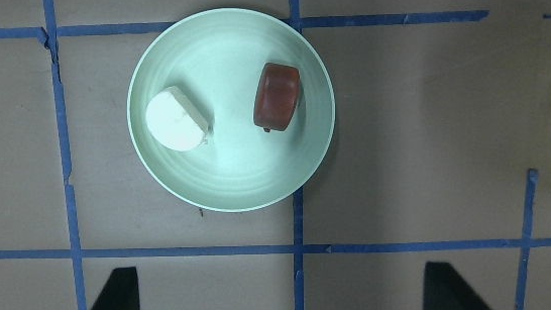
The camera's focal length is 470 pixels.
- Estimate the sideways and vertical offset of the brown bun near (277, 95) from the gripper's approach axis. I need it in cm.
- It's 1.7 cm right and 4.1 cm up.
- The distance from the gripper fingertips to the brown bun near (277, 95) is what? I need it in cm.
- The gap is 27.7 cm.
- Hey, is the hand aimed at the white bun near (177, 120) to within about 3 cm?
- nope
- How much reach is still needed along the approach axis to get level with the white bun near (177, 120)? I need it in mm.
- Roughly 278 mm ahead of the tips.
